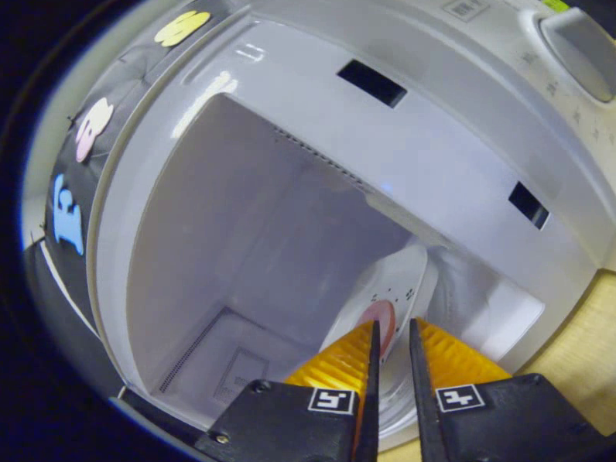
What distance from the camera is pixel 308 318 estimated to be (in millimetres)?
381

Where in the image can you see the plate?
(388, 299)

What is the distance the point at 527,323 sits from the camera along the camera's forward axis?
0.08 metres

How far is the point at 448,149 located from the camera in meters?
0.07

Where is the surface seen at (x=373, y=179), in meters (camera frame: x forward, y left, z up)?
(0.079, -0.021, 0.019)

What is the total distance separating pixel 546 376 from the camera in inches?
2.80

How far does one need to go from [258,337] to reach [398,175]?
0.36 m

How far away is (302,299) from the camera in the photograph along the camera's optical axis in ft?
1.24

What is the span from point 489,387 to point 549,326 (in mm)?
77

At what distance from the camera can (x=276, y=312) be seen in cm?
37.3

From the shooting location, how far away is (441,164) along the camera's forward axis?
73 millimetres

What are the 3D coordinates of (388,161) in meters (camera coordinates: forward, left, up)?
(0.077, -0.026, 0.027)

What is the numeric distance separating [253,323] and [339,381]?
0.32m

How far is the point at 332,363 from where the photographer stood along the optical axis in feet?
0.30

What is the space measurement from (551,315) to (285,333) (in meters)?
0.37

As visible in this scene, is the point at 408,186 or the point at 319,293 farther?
the point at 319,293

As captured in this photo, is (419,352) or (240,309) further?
(240,309)
